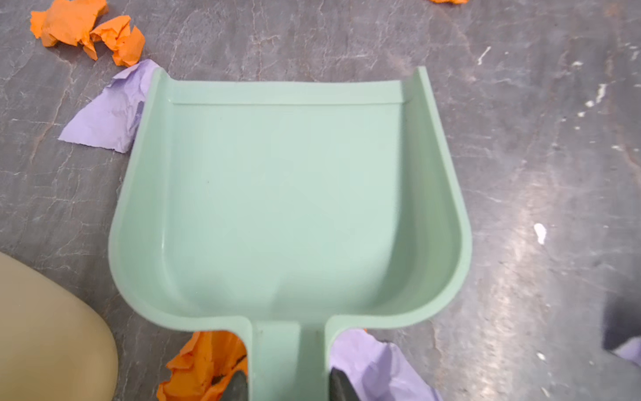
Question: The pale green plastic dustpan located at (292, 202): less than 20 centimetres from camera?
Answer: yep

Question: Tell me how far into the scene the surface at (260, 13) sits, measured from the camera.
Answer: ~23.2 centimetres

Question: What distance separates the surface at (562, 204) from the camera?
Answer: ~19.4 centimetres

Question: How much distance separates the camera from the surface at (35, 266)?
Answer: ~18.1 centimetres

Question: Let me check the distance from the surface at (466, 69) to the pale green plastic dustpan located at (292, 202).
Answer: ~16.3 centimetres

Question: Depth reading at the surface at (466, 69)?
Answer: ~21.8 centimetres

